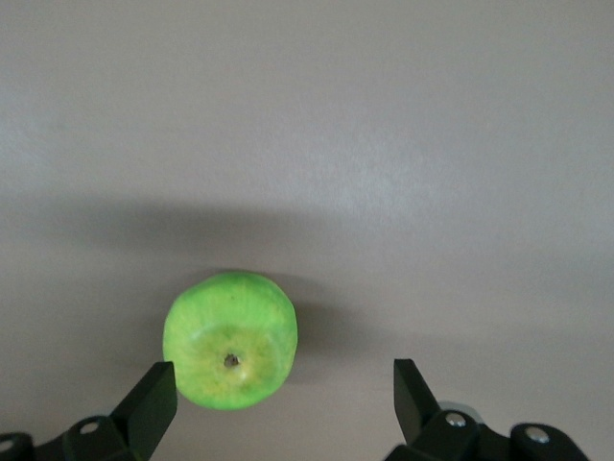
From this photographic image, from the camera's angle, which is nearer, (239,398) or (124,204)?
(239,398)

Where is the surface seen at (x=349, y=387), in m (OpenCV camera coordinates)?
(0.029, 0.111, 0.263)

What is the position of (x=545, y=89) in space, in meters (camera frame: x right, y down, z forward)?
(0.161, -0.097, 0.250)

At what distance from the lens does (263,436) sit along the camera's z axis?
0.264 meters

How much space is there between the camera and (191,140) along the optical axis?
24.4 centimetres

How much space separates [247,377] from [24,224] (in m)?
0.184

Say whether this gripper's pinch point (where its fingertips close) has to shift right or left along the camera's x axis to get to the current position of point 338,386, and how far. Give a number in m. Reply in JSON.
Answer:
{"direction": "right", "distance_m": 0.031}

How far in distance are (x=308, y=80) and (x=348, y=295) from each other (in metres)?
0.147

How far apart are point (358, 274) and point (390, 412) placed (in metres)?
0.105

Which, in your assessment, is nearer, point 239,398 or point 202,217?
point 239,398

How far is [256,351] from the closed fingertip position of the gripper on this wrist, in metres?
0.037

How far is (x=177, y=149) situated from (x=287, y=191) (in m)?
0.078

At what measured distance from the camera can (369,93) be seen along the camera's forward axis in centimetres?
24.6

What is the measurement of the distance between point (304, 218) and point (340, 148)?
0.053 metres

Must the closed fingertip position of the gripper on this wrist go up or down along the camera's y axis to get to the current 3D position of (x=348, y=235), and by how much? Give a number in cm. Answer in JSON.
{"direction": "up", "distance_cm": 5.7}

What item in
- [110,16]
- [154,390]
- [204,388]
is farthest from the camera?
[110,16]

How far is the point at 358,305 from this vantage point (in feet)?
0.849

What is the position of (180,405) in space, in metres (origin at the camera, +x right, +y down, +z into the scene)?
(-0.090, 0.122, 0.259)

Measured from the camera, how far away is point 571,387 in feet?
0.887

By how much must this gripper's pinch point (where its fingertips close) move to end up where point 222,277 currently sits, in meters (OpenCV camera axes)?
(-0.043, -0.032, 0.064)

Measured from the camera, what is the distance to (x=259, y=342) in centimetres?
19.8

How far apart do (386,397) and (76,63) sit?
0.307 metres

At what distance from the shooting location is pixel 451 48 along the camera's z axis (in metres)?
0.246

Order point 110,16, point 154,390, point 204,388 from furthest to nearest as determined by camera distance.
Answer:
1. point 110,16
2. point 204,388
3. point 154,390

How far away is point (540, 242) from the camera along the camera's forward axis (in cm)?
26.0

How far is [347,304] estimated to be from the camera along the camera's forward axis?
258 millimetres

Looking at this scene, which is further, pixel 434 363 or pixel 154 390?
pixel 434 363
